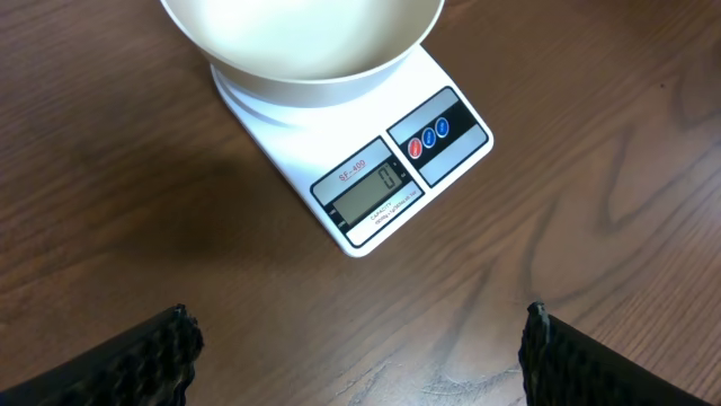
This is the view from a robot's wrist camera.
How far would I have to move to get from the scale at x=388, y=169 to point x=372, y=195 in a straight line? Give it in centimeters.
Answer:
About 2.3 cm.
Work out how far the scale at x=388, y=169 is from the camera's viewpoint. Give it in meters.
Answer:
About 0.273 m.
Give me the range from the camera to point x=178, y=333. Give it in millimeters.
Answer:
About 93 mm.
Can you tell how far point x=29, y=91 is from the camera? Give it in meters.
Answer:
About 0.277 m.
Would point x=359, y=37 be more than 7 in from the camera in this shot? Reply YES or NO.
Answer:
YES.
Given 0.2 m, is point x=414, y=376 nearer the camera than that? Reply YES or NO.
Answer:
NO.
